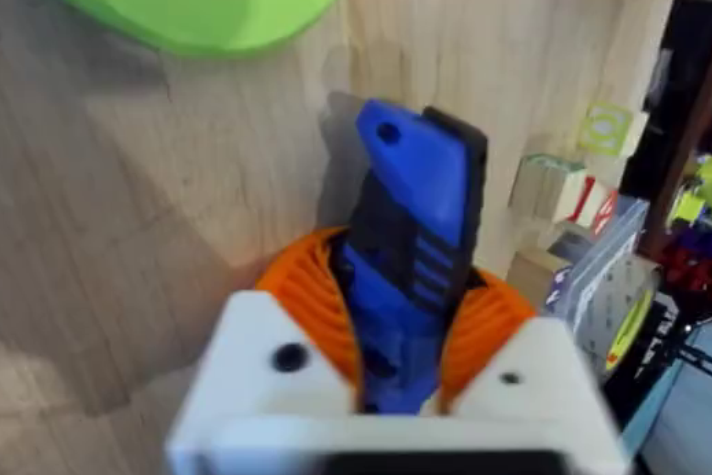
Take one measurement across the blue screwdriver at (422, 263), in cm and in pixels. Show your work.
Actual span ~ 4.7 cm
Endpoints: (337, 250), (470, 271)
Span in the image = sqrt((470 - 337)**2 + (271 - 250)**2) = 135 px
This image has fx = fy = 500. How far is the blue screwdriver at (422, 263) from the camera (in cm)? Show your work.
Distance from the camera = focal length * actual span / span in the image = 500 * 4.7 / 135 = 17.4 cm
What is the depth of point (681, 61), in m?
1.153
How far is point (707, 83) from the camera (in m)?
1.066
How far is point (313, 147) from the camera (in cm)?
17.1
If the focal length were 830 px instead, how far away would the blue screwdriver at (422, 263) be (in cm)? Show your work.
Distance from the camera = focal length * actual span / span in the image = 830 * 4.7 / 135 = 28.9 cm
